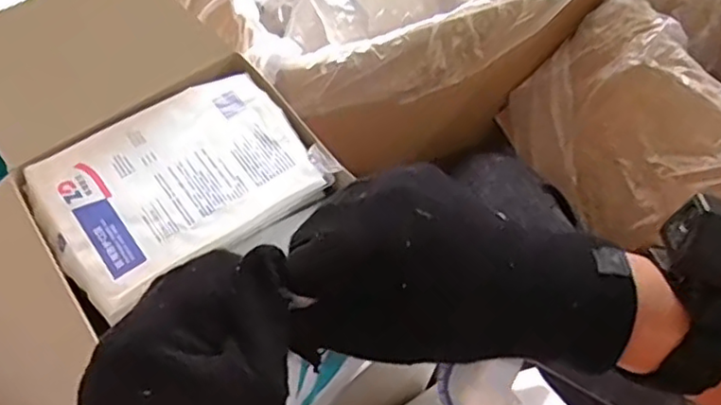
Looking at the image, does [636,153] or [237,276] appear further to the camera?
[636,153]

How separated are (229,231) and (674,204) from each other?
419 mm

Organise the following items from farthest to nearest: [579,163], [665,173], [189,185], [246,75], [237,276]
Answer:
[579,163]
[665,173]
[246,75]
[189,185]
[237,276]

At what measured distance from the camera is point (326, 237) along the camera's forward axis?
0.278 m

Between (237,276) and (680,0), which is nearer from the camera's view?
(237,276)

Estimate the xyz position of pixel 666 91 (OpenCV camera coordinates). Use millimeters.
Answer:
(293, -106, 618)

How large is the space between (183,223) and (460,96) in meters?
0.432

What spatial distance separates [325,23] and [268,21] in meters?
0.196

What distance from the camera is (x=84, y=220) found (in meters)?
0.428

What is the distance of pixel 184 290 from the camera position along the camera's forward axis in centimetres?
26.3

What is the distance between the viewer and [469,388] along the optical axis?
0.294 m

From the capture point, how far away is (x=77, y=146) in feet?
1.503

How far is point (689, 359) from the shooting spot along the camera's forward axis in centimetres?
29.2

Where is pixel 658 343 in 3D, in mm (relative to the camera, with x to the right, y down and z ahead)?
(135, 64, 293)

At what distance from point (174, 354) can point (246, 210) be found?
202mm

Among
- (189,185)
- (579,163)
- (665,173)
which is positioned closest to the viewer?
(189,185)

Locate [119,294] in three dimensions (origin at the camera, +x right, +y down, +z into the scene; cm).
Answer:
(-15.1, 5.8, 40.4)

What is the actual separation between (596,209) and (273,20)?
18.22 inches

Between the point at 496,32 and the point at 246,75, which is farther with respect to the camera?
the point at 496,32

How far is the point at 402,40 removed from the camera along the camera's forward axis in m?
0.633

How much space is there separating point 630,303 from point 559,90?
1.491ft

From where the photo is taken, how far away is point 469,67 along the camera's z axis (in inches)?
26.62

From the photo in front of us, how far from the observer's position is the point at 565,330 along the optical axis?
0.287 metres
